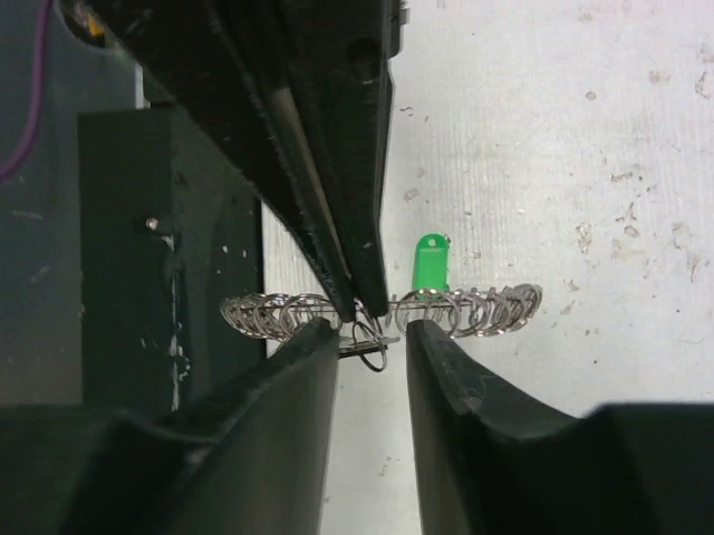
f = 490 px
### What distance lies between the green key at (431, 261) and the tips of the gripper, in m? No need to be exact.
Approximately 0.20 meters

